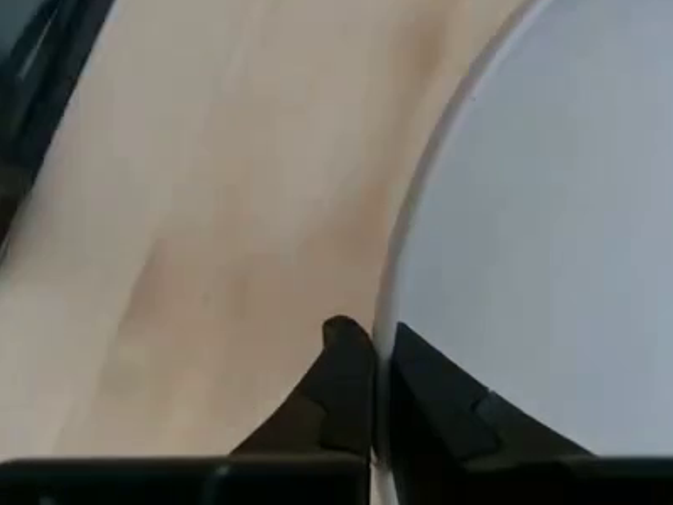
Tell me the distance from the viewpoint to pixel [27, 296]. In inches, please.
Roughly 9.1 in.
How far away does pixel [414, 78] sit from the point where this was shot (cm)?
About 26.4 cm.
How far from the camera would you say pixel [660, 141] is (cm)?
I'd estimate 12.5 cm.
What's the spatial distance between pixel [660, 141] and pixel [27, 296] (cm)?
roughly 23.6 cm
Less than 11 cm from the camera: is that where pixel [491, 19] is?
No.
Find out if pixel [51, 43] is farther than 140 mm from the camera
Yes.
